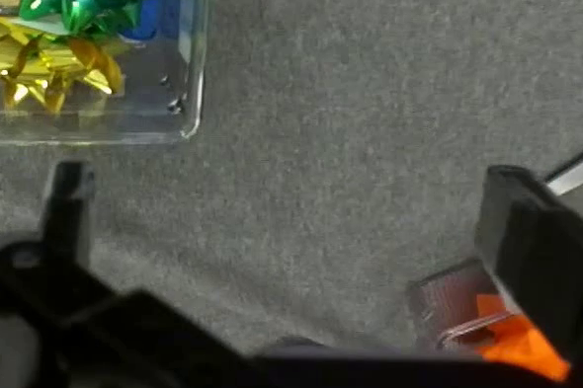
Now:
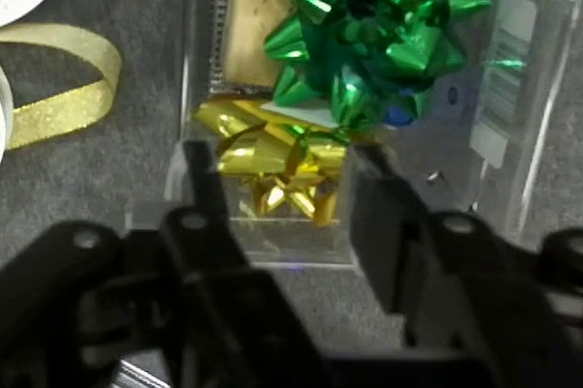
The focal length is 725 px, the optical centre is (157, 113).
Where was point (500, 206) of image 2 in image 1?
[191, 93]
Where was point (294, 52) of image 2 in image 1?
out of view
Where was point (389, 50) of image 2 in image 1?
out of view
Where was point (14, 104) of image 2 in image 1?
out of view
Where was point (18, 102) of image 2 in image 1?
out of view
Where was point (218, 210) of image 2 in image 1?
on the gripper
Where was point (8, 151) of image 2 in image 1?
out of view
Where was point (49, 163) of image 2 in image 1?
out of view
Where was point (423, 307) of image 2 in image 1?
on the gripper
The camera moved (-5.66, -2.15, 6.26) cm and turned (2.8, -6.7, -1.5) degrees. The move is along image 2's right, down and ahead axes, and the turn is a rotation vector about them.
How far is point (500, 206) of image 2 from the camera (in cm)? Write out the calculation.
Match in image 1: (191, 93)
Lens distortion: small
Without the rotation = (191, 93) rotated by (-2.8, 6.7, 1.5) degrees = (277, 130)
Shift in x = 277 − 500 = -223 px
Pixels from centre = 277 − 157 = 120 px
Depth = (focal length × move right − pixels from centre × move ahead) ÷ shift = (725 × (-5.66) − 120 × 6.26) ÷ (-223) = (-4103.5 − 751.2) ÷ (-223) = -4854.7 ÷ (-223) = 21.8 cm
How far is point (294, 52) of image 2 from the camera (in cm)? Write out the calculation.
Match in image 1: out of view, so can't triangulate
Depth ≈ 22.0 cm
